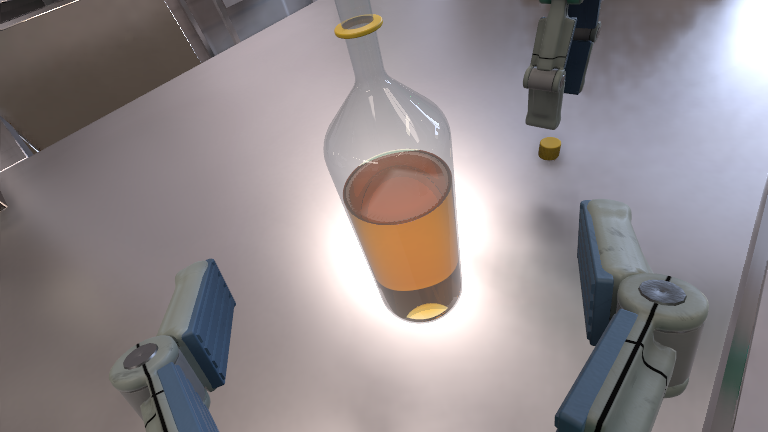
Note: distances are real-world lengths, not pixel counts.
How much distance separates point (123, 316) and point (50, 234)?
20.5cm

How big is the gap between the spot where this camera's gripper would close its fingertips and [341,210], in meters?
0.21

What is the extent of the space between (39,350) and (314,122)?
34.7cm

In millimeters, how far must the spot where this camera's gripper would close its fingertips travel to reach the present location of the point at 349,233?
186

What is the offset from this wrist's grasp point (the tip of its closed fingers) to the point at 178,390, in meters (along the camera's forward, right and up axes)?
(-0.050, -0.047, -0.023)

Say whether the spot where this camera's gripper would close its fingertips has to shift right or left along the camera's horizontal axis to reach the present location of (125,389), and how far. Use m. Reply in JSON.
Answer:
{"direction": "left", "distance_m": 0.063}

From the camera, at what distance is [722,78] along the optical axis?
0.35 metres

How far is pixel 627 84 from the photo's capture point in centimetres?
37.3

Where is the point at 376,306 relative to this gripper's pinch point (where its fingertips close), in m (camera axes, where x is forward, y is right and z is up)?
(0.129, -0.008, -0.051)

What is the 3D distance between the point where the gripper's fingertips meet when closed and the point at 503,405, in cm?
13.3

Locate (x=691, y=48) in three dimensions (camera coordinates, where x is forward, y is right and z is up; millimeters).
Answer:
(394, 348, 190)

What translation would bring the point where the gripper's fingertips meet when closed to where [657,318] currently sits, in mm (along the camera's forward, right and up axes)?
(-58, 51, -5)

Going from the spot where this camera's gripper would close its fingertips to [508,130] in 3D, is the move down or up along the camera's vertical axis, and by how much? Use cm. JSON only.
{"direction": "up", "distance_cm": 10.4}

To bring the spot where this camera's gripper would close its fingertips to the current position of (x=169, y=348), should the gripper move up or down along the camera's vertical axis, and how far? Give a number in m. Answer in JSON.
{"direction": "down", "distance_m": 0.019}

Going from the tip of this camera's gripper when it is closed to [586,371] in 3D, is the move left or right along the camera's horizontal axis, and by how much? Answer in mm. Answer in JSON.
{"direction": "right", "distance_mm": 33}

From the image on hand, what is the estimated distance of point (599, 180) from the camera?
0.959ft

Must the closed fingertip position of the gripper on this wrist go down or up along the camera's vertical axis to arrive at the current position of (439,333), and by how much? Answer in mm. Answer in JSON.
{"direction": "down", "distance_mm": 63}

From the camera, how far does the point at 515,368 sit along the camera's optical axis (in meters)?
0.21

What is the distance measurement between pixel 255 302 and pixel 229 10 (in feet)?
10.74

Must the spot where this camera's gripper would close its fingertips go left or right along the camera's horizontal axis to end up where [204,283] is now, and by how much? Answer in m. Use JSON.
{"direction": "left", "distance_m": 0.061}
